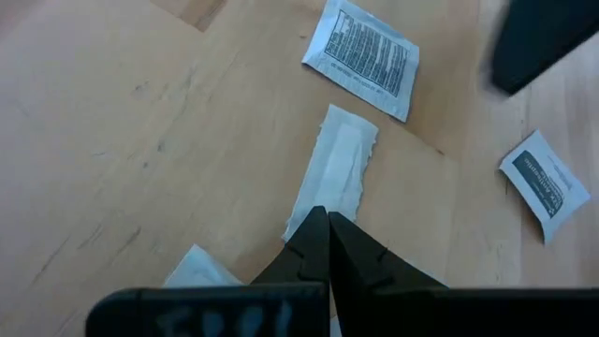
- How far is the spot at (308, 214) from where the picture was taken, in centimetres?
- Its depth is about 10.5 centimeters.
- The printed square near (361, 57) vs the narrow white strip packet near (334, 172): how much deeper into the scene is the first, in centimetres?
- Close to 2.2 centimeters.
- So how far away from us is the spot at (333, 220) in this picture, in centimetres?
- I'd say 9.6 centimeters.
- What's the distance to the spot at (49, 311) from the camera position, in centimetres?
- The spot at (49, 311) sits about 7.6 centimeters away.
